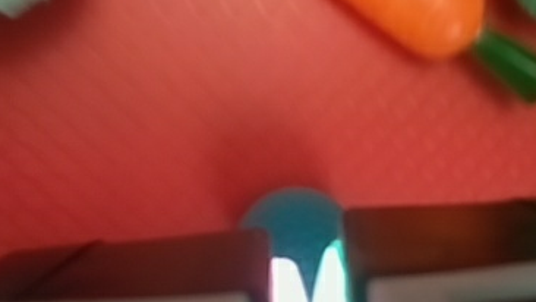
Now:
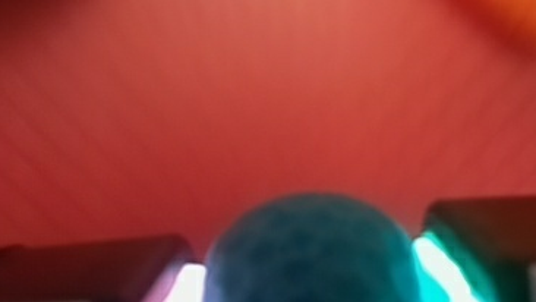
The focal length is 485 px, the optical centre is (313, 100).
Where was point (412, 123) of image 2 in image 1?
[334, 120]
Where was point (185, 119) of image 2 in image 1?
[159, 121]
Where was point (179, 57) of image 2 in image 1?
[153, 74]
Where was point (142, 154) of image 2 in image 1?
[127, 149]
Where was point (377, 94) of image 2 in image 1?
[306, 98]
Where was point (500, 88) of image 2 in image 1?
[401, 91]
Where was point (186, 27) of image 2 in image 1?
[158, 51]
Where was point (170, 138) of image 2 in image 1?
[148, 136]
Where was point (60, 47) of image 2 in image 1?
[60, 69]
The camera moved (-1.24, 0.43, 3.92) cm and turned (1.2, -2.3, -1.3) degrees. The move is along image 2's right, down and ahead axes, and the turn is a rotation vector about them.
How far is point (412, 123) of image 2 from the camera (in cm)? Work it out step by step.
In image 1: (334, 120)
Lens distortion: small
Without the rotation = (334, 120) rotated by (-1.2, 2.3, 1.3) degrees = (353, 131)
Disparity in x = 353 − 412 = -59 px
Pixels from centre = 353 − 313 = 40 px
Depth = (focal length × move right − pixels from centre × move ahead) ÷ disparity = (485 × (-1.24) − 40 × 3.92) ÷ (-59) = (-601.4 − 156.8) ÷ (-59) = -758.2 ÷ (-59) = 12.9 cm
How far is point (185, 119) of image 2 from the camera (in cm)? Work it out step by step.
In image 1: (159, 121)
Lens distortion: small
Without the rotation = (159, 121) rotated by (-1.2, 2.3, 1.3) degrees = (179, 128)
Disparity in y = 128 − 119 = 9 px, too small to triangulate
Estimated depth ≈ 12.5 cm
